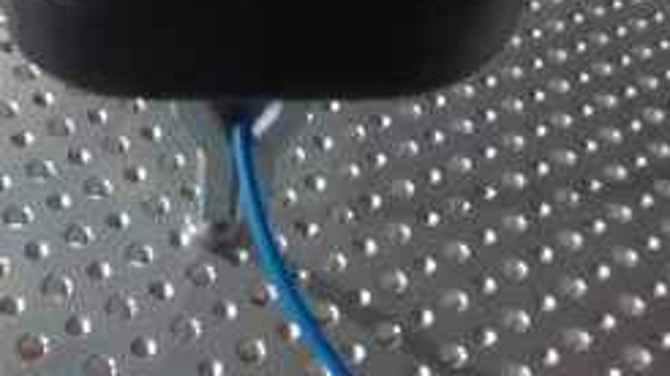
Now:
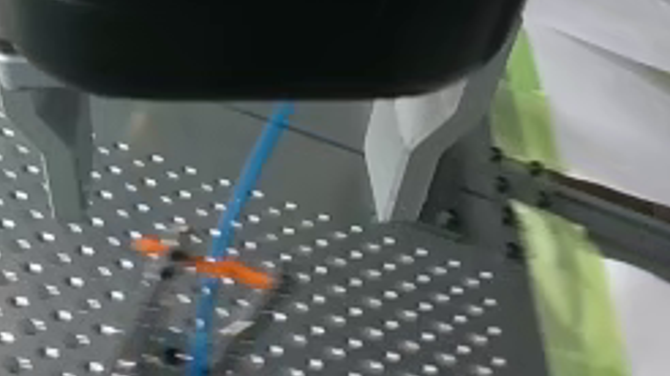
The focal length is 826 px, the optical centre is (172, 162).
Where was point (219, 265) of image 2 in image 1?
out of view
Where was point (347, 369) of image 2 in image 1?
[523, 86]
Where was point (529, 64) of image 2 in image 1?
out of view
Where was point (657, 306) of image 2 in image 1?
out of view
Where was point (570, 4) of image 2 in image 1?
out of view
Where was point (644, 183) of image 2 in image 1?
out of view
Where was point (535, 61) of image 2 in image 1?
out of view
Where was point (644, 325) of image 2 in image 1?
out of view
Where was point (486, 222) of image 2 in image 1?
out of view
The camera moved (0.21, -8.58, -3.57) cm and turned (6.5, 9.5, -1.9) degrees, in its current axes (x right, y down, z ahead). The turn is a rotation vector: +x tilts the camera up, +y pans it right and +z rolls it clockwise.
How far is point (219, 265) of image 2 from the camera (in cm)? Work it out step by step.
Same point in image 1: out of view, so can't triangulate
Depth ≈ 40.1 cm
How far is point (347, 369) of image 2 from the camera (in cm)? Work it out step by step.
Same point in image 1: (523, 86)
Lens distortion: small
With the camera's turn undone = (523, 86) rotated by (-6.5, -9.5, 1.9) degrees = (370, 190)
Disparity in y = 190 - 369 = -179 px
Pixels from centre = 190 - 162 = 28 px
Depth = (focal length * move down - pixels from centre * move ahead) / disparity = (826 * (-8.58) - 28 * (-3.57)) / (-179) = (-7087.08 - (-99.96)) / (-179) = -6987.12 / (-179) = 39.0 cm
